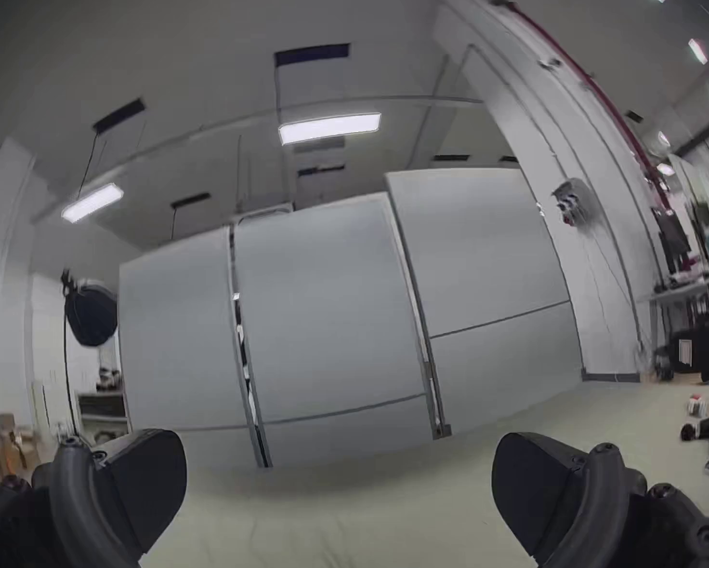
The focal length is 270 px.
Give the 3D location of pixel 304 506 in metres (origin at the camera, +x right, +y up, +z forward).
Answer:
(-0.145, -0.661, 0.625)

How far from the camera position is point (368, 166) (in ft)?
23.337

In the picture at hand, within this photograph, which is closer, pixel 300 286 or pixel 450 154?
pixel 300 286

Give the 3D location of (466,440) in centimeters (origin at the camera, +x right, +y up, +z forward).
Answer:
(45.3, -61.4, 91.5)

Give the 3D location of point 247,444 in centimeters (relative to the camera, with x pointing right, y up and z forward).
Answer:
(-60.7, -91.2, 130.5)

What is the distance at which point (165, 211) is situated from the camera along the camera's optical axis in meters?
6.412

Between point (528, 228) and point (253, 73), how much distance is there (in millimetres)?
4672

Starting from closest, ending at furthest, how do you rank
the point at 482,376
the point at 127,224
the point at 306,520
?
the point at 306,520 → the point at 482,376 → the point at 127,224

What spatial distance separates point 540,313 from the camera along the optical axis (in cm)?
156.1

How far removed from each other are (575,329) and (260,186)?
733.1cm

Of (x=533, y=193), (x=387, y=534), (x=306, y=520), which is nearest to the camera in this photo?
(x=387, y=534)

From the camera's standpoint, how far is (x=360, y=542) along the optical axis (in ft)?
1.413

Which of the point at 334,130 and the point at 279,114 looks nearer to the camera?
the point at 334,130

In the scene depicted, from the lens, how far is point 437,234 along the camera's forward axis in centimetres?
166.4

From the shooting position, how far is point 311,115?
3.754 metres

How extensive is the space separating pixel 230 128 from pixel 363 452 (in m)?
4.443

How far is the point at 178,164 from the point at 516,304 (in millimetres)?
6709

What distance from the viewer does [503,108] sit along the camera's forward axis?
8.353ft

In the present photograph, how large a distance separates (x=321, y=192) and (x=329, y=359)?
7.100 meters

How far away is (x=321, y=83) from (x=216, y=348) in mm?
4866

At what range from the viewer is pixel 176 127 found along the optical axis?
3.984m

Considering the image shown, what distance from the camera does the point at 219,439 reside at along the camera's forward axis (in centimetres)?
130.1
